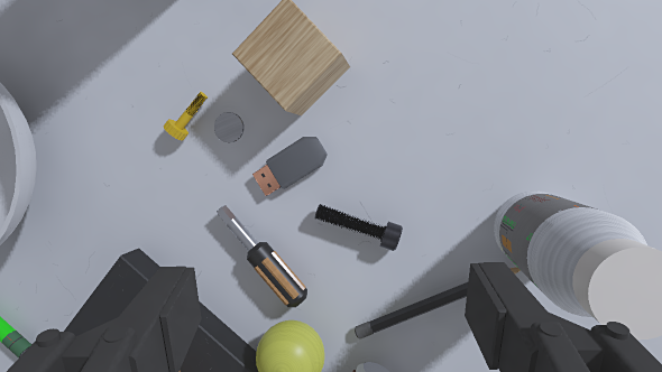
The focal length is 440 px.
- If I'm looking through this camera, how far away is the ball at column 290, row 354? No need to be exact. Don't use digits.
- nine inches
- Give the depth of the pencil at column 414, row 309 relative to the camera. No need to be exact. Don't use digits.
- ten inches
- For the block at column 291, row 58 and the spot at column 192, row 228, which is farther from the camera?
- the spot at column 192, row 228
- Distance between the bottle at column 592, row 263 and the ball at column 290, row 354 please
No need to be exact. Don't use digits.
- six inches
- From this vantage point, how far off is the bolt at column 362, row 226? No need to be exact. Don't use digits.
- ten inches
